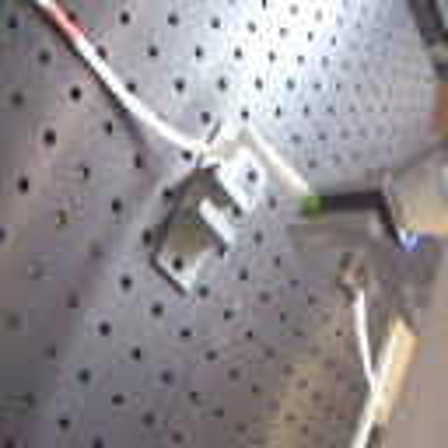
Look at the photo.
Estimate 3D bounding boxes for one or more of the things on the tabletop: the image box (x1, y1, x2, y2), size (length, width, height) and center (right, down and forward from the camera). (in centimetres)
gray metal bracket: [154, 147, 266, 290], [9.8, 4.3, 2.9], [-0.1, -0.9, 23.6] cm

